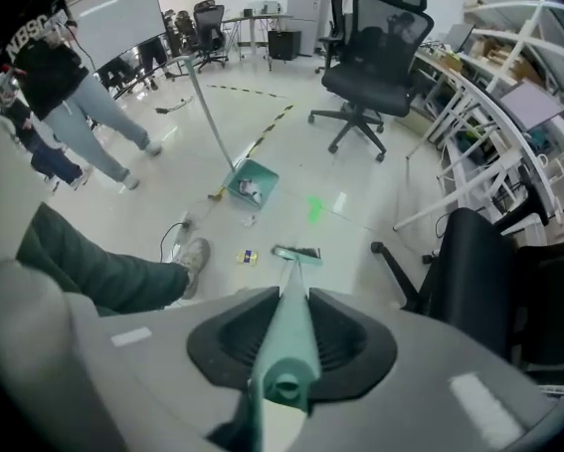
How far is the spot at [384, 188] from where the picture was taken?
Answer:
84.7cm.
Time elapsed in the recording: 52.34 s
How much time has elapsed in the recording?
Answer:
52.34 s
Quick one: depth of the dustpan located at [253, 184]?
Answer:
81.6cm.
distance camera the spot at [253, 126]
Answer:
Its depth is about 104.1cm.
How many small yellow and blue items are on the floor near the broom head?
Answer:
Just one
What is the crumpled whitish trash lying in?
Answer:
Dustpan
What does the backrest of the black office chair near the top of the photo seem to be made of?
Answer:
Mesh
